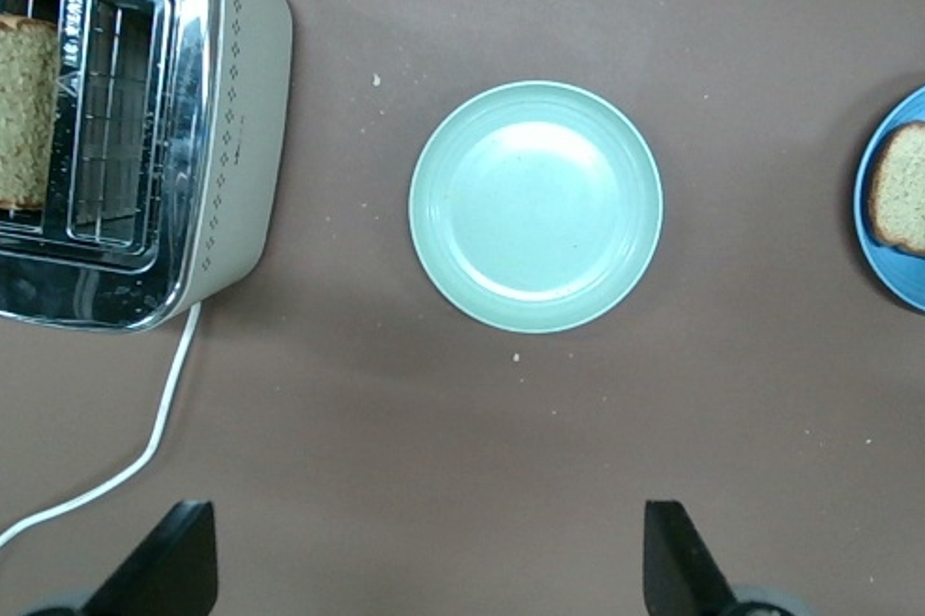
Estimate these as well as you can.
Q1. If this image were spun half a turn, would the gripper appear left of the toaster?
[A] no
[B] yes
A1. [B] yes

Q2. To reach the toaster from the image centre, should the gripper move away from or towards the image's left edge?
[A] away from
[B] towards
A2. [B] towards

